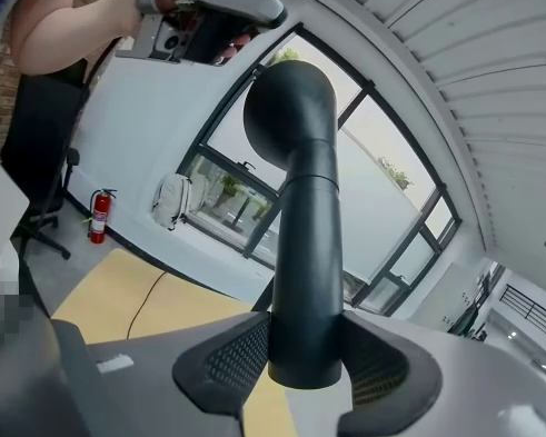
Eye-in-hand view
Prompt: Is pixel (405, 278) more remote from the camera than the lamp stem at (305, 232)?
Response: Yes

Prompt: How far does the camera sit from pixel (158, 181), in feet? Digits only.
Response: 4.1

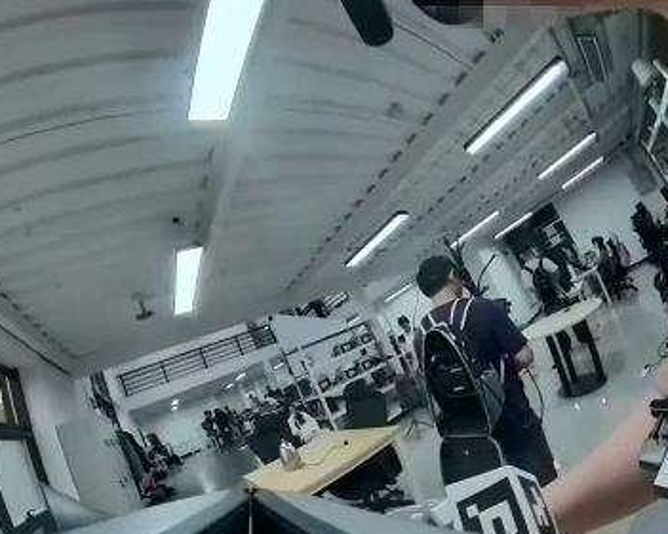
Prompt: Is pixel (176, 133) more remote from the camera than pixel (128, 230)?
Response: No

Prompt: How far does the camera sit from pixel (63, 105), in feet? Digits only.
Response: 3.1

